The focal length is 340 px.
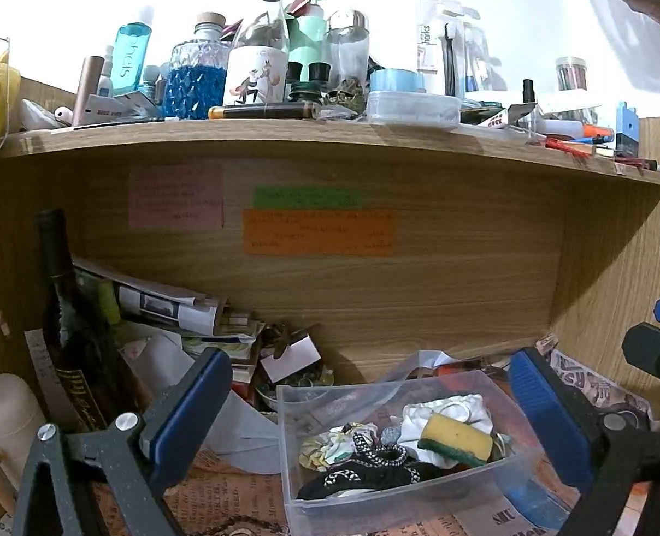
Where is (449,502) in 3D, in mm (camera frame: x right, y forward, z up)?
(101, 238, -218)

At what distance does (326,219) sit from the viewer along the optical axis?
0.45 meters

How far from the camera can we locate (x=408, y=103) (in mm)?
196

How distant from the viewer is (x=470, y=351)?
1.726 ft

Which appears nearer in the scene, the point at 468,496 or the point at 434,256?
the point at 468,496

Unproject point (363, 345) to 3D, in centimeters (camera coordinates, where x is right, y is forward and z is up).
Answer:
(5.0, 50.1, -11.9)

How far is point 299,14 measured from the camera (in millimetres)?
311

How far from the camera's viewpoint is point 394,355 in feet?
1.68

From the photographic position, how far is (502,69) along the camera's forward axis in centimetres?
42.0

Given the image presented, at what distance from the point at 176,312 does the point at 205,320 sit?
0.106ft

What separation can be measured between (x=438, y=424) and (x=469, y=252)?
0.998ft

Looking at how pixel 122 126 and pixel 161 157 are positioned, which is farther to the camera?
pixel 161 157

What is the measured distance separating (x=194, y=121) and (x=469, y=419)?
0.34 m

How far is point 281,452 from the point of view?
255mm

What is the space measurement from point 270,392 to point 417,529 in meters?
0.24

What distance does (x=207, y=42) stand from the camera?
23.0cm

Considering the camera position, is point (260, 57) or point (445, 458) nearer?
point (260, 57)

